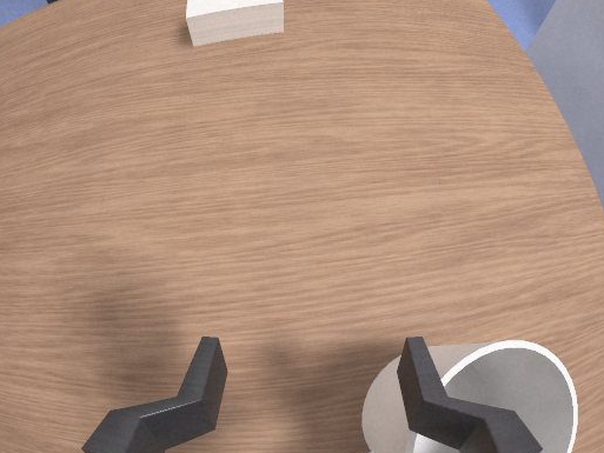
How far is the mug at (484, 382) from me, looking through this camera (cm)? Leave out the unit.
=> 18.3
Quick one: the spot at (305, 301) or the block at (234, 13), which is farther out from the camera?
=> block at (234, 13)
Determine the distance from the block at (234, 13) to the mug at (484, 382). (Unit: cm) Leave out the unit.
=> 35.9
The spot at (376, 225) to the spot at (583, 106), how far (cm)? Leave out the unit.
=> 57.0
